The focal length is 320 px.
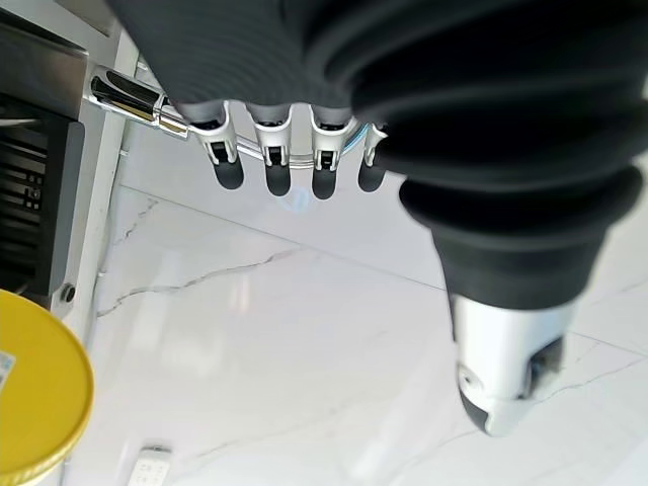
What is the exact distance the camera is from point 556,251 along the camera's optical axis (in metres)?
0.061

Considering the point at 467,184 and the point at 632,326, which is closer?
the point at 467,184

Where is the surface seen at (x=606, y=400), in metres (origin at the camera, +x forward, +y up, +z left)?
(0.778, -0.348, -0.695)

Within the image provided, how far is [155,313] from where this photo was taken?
22.91 inches

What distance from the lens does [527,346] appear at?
81 millimetres

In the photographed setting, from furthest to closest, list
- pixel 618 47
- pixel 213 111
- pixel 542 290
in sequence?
pixel 213 111, pixel 542 290, pixel 618 47

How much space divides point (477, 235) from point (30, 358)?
1.209ft

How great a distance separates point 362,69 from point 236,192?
49.5 centimetres

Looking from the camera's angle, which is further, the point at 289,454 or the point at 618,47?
the point at 289,454

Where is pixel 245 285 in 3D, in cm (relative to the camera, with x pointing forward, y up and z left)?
(59.0, -4.6, 15.3)

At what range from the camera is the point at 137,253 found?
532 mm

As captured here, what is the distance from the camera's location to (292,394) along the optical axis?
710 millimetres

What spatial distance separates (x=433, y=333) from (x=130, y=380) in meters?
0.632

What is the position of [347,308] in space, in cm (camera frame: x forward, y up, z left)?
(64.0, -9.7, -4.1)

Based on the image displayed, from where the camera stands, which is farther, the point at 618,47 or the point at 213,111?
the point at 213,111

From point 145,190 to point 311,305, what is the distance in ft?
1.127

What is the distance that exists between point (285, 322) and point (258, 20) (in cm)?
60.6

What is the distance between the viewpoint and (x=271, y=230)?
21.98 inches

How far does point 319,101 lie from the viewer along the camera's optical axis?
0.074 meters

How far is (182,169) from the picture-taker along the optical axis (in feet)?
1.619

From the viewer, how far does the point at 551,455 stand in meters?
0.838

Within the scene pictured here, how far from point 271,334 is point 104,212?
353mm

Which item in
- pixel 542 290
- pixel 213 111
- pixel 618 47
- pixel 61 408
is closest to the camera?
pixel 618 47
